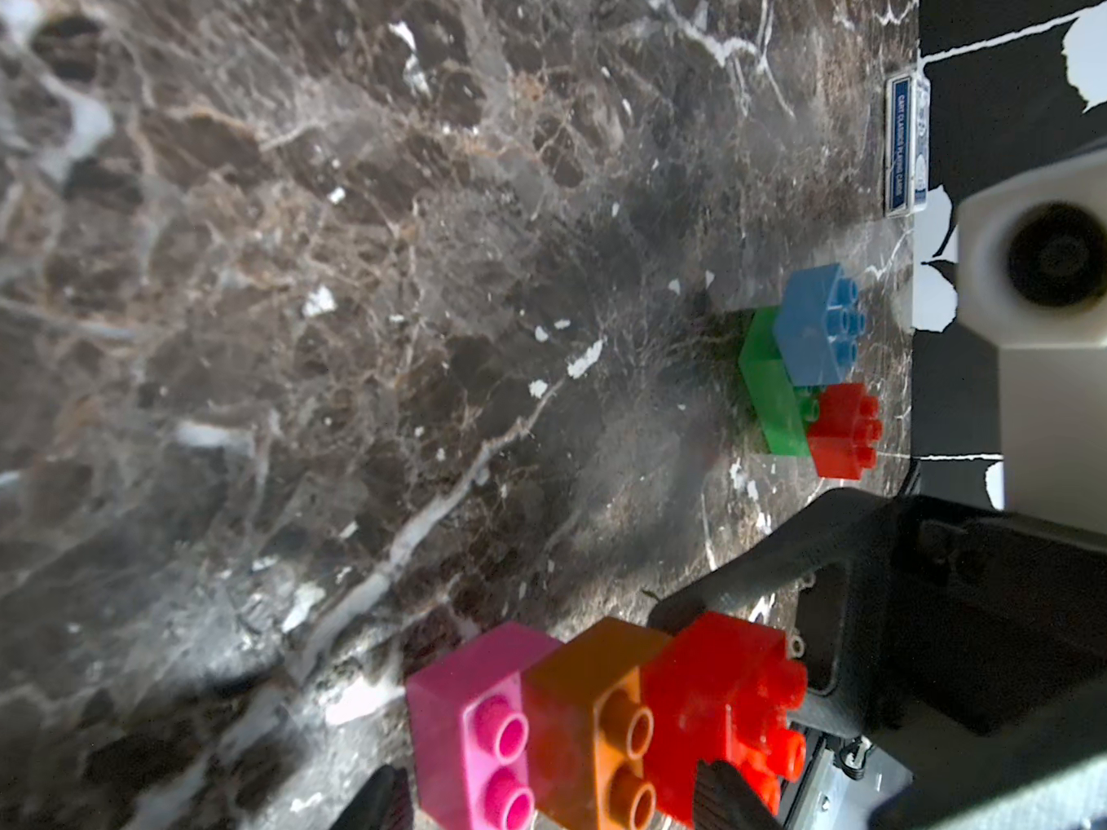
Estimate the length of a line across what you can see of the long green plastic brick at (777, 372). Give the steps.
Physical size: about 6.8 cm
Edge pixels: (755, 311), (806, 451)
Apparent size = sqrt((806 - 755)^2 + (451 - 311)^2) = 149 px
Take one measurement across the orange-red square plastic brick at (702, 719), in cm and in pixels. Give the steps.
Physical size: about 2.5 cm
Edge pixels: (653, 721), (786, 716)
Apparent size = sqrt((786 - 653)^2 + (721 - 716)^2) = 133 px
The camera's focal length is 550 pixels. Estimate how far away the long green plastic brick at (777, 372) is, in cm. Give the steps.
Depth = focal length * physical size / apparent size = 550 * 6.8 / 149 = 25.1 cm
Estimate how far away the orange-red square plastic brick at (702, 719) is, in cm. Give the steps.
Depth = focal length * physical size / apparent size = 550 * 2.5 / 133 = 10.3 cm
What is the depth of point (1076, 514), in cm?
13.0
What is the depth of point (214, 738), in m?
0.09
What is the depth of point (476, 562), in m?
0.13
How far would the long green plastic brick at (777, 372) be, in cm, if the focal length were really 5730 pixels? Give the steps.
Depth = focal length * physical size / apparent size = 5730 * 6.8 / 149 = 261.5 cm
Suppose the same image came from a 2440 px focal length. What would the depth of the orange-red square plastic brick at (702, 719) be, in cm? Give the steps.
Depth = focal length * physical size / apparent size = 2440 * 2.5 / 133 = 45.9 cm
